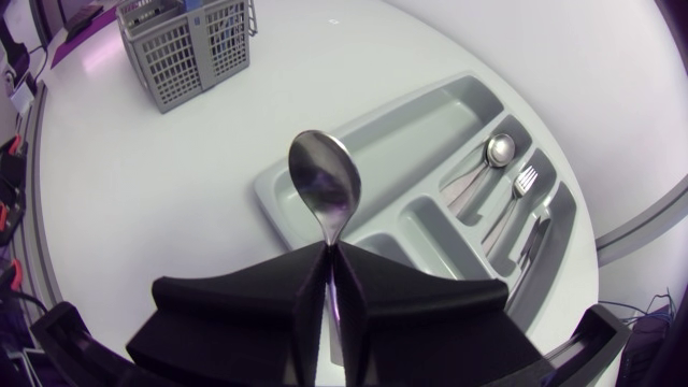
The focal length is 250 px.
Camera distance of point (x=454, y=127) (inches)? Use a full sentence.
In this image, the depth of point (x=454, y=127) is roughly 12.5 in.
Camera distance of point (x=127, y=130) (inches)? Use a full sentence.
In this image, the depth of point (x=127, y=130) is roughly 8.9 in.
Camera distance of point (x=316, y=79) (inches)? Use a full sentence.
In this image, the depth of point (x=316, y=79) is roughly 12.4 in.
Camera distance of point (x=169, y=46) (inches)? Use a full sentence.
In this image, the depth of point (x=169, y=46) is roughly 7.4 in.
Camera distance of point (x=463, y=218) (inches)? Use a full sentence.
In this image, the depth of point (x=463, y=218) is roughly 9.4 in.
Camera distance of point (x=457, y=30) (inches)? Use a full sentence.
In this image, the depth of point (x=457, y=30) is roughly 19.1 in.
